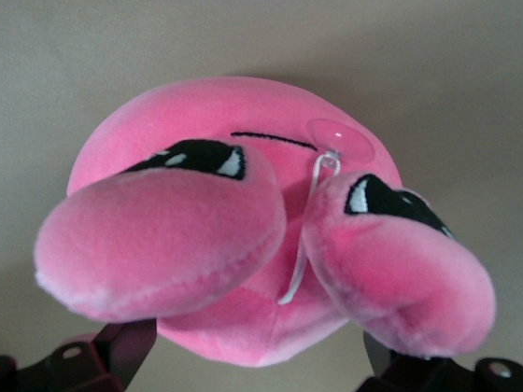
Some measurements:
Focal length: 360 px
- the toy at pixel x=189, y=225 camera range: 8.4 centimetres
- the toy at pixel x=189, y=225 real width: 12.0 centimetres
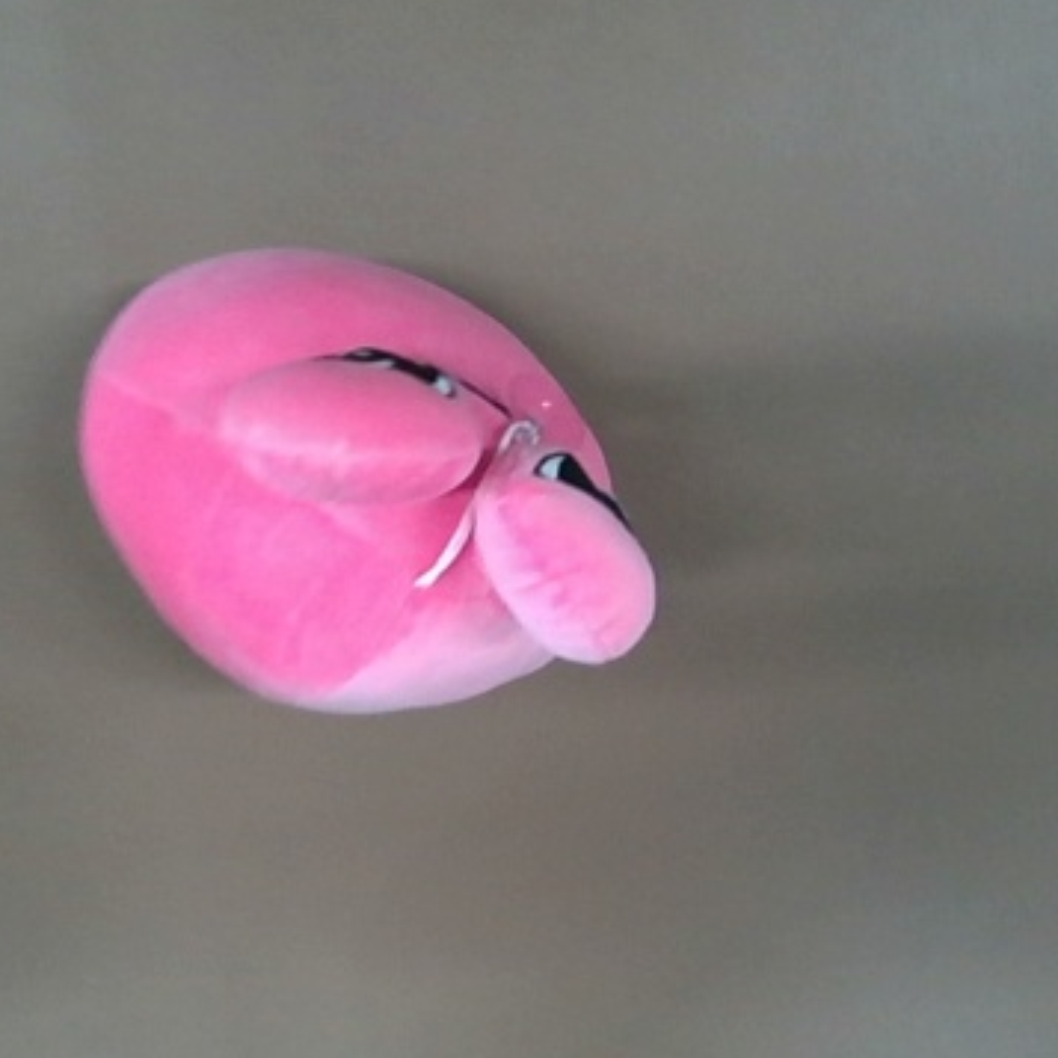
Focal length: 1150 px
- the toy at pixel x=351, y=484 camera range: 26.8 centimetres
